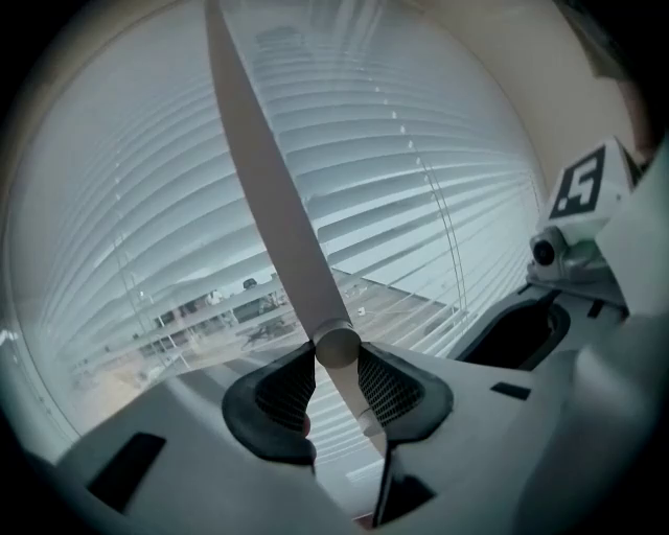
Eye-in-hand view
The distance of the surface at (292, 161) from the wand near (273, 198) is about 5.2 cm.
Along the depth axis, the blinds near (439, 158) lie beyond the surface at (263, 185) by 6.8 cm.
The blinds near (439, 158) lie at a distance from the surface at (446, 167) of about 1.6 cm.
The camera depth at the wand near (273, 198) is 9.4 cm.
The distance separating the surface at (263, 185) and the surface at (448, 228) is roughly 20.2 cm.
